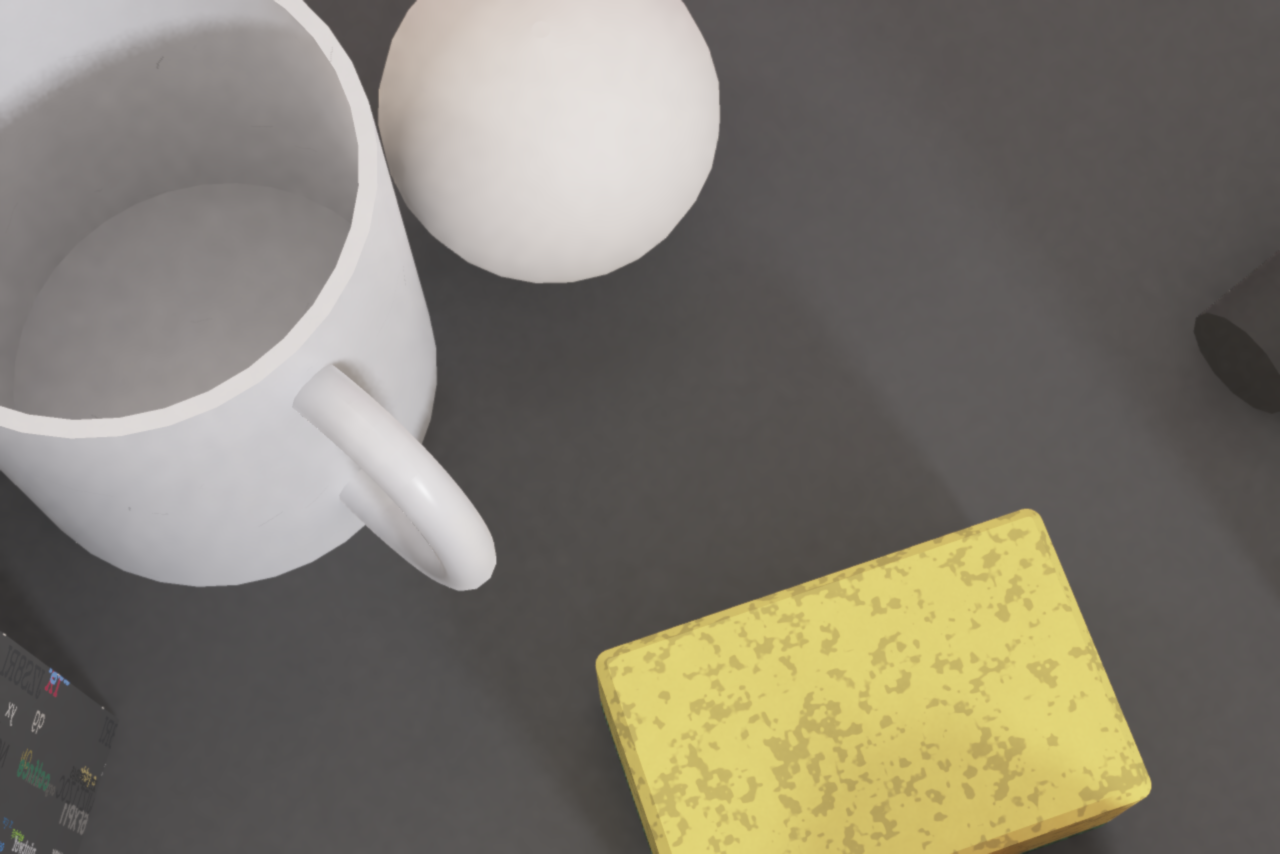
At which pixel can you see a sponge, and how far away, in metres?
[879, 711], 0.378 metres

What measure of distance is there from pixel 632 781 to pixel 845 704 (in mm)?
41

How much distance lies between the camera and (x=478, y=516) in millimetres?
362

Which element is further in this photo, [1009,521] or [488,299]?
[488,299]

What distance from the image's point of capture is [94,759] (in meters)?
0.408

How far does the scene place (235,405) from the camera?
0.340 metres

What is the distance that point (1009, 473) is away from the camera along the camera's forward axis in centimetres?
43.3

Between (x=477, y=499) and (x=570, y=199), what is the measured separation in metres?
0.070

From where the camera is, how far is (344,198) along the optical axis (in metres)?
0.433

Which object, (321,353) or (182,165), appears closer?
(321,353)

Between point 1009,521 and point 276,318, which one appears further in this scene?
point 276,318

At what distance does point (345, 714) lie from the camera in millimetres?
419

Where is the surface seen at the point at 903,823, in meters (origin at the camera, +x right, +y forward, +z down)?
(0.046, 0.372, 0.069)

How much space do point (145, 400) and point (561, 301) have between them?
0.285 feet

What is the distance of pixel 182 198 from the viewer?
17.66 inches

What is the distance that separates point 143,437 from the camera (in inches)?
13.28

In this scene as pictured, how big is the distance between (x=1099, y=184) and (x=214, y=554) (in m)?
0.198

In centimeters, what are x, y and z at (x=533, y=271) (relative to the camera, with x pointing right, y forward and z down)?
(-2.0, 41.2, -3.0)
